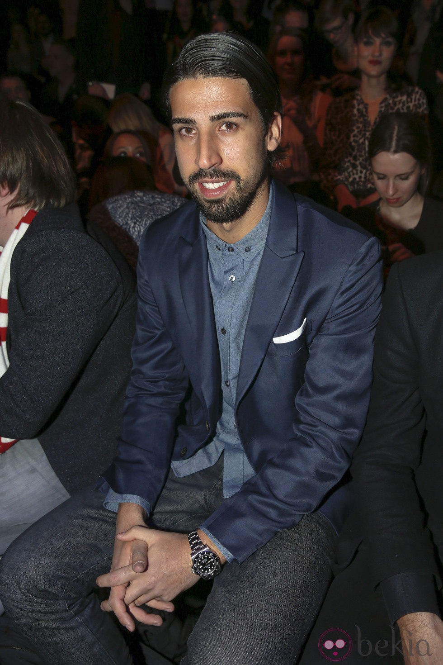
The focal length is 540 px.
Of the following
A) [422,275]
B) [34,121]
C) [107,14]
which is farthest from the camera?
[107,14]

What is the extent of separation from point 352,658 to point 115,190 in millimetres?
3308

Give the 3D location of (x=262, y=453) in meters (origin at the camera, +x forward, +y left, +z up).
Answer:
(1.45, -0.11, -0.32)

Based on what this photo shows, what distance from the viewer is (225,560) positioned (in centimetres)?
127

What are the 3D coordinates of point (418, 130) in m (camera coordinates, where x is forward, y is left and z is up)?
(3.22, -1.17, 1.19)

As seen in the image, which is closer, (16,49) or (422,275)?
(422,275)

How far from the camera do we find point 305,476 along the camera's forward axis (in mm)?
1291

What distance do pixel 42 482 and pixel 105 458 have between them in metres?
0.21

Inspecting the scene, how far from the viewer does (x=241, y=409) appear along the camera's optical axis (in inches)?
57.5

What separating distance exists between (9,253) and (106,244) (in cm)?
29

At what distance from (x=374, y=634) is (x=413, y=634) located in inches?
4.4

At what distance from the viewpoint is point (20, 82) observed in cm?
478

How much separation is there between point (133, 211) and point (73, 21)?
3198 millimetres

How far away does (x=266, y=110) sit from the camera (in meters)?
1.45

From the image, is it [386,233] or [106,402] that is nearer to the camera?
[106,402]

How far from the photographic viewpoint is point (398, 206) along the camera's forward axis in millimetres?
3229

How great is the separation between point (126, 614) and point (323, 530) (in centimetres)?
51

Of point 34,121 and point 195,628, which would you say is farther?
point 34,121

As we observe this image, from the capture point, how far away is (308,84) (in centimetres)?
371

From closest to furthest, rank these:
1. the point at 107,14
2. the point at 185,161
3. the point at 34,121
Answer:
the point at 185,161 < the point at 34,121 < the point at 107,14

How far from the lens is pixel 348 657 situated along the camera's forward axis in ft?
3.75

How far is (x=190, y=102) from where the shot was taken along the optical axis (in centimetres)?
136

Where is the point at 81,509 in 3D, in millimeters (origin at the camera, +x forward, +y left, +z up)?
(1485, 383, -482)
